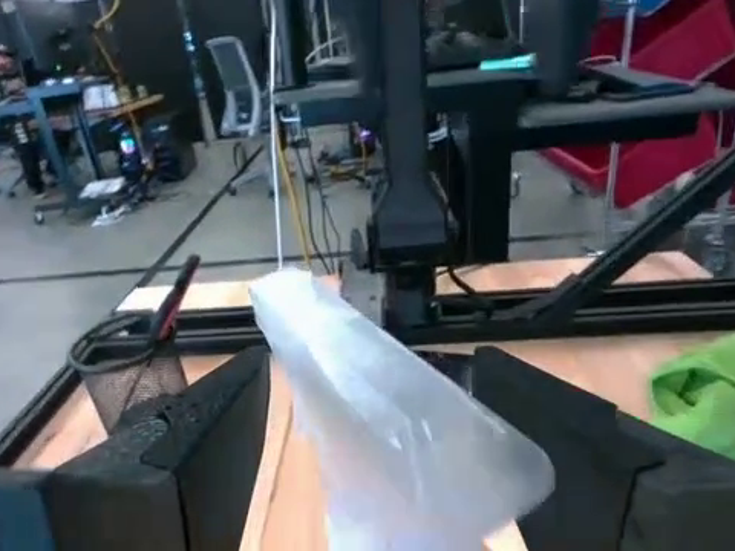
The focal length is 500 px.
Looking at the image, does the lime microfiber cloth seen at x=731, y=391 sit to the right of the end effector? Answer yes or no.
Yes.
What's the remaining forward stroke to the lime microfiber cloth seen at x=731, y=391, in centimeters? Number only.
18.5
